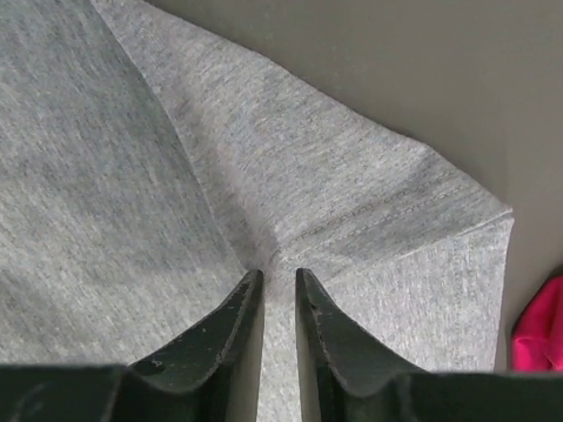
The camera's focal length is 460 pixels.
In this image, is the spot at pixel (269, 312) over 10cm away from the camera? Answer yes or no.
Yes.

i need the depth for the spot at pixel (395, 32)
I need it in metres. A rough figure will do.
0.15

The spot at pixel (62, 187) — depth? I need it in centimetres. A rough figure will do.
14

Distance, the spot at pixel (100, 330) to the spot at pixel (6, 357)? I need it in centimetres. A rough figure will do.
3

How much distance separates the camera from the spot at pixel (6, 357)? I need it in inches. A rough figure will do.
6

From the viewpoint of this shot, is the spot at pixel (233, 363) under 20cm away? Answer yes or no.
Yes.

